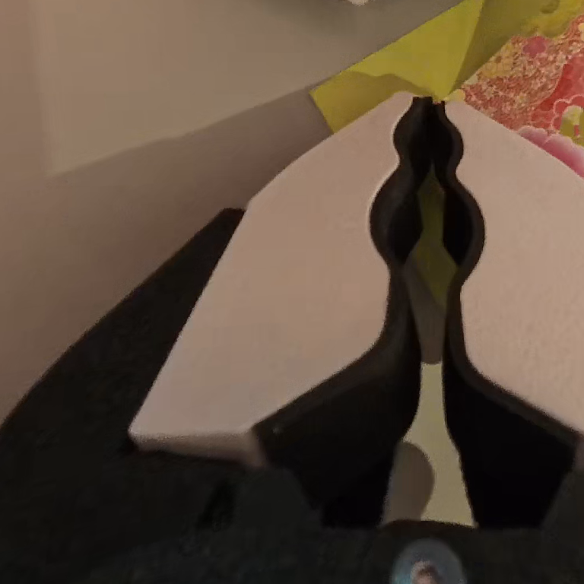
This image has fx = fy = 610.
What's the range from the camera to point 188,296 (millimeters)? Format: JSON
=> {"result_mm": 86}
Of point 96,314 and point 144,323, which is a longer way from the camera? Format: JSON
=> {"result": "point 96,314"}
Which one is closer to the lens, point 293,231 or point 229,89, in this image? Format: JSON
=> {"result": "point 293,231"}
How far away from the viewer does point 90,4 sit (millimeters)? Format: JSON
=> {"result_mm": 122}
